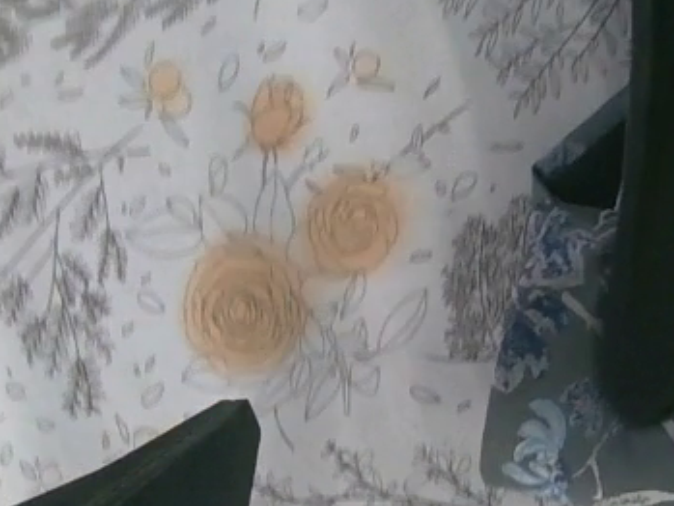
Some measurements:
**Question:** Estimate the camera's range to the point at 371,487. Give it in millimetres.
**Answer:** 227

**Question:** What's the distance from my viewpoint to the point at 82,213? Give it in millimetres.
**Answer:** 273

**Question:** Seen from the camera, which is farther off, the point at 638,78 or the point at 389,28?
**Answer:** point at 389,28

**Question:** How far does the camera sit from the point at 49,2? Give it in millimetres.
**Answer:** 282

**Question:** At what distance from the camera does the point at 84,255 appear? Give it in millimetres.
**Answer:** 272

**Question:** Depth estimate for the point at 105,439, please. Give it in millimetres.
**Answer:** 265

